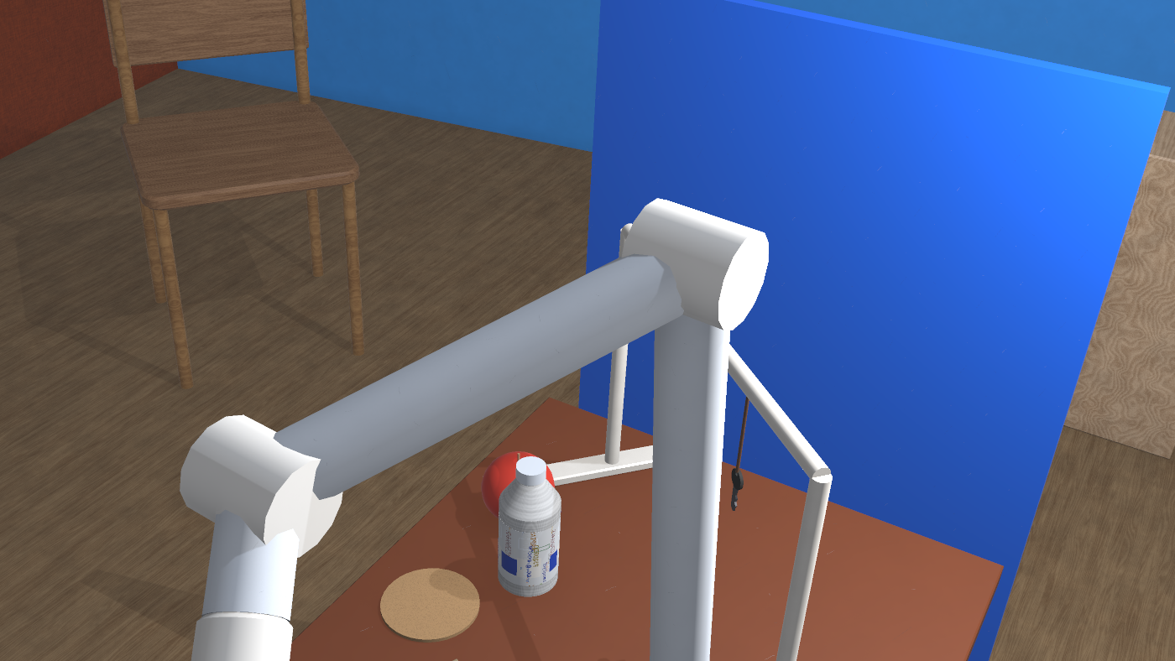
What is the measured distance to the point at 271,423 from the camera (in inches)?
101.67

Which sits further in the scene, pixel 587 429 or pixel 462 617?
pixel 587 429

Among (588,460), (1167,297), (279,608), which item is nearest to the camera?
(279,608)

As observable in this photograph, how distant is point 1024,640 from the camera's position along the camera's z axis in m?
2.161

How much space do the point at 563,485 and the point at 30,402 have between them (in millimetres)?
1645

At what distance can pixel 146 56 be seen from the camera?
2664 mm

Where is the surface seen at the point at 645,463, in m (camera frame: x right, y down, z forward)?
(0.069, 0.156, 1.450)

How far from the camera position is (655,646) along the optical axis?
87.8 cm

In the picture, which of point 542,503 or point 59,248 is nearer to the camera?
point 542,503

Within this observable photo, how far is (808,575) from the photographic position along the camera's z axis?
1002mm

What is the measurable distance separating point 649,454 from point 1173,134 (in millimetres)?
1567

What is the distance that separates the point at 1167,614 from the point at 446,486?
53.44 inches

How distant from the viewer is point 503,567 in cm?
126.5

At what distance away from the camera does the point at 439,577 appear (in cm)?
128.3

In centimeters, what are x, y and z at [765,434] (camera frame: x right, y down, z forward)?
(22.4, 13.2, 155.8)

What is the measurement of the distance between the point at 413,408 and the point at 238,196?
1964 mm

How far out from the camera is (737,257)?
2.143 feet

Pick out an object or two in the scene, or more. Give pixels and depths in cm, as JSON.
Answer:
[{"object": "coaster", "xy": [430, 605], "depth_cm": 124.9}, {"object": "bottle", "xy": [529, 531], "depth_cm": 122.4}]
